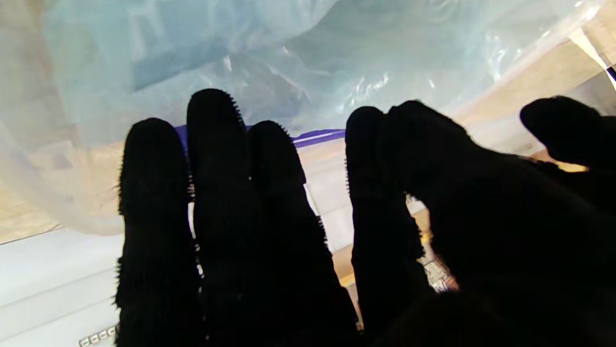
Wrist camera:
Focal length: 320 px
In camera coordinates, the point at (x=203, y=132) has a depth of 98 mm.
Looking through the camera, the point at (x=337, y=126) is about 185 mm away.
The estimated depth of the point at (x=9, y=345) from the camera is 267 mm.
By my estimate, the point at (x=91, y=300) is 299 mm from the camera.
Looking through the camera, the point at (x=17, y=264) is about 282 mm away.
The estimated depth of the point at (x=209, y=181) from the camera is 95 mm.
The z-distance from the camera to the point at (x=37, y=321) is 279 mm.
